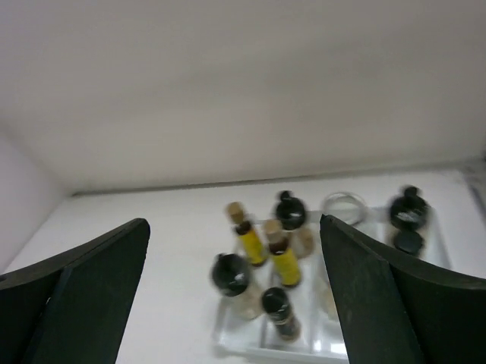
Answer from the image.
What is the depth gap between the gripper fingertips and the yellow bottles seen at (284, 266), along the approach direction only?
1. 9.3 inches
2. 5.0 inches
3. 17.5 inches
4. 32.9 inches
2
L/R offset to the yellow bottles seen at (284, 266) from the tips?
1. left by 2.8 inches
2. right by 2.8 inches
2
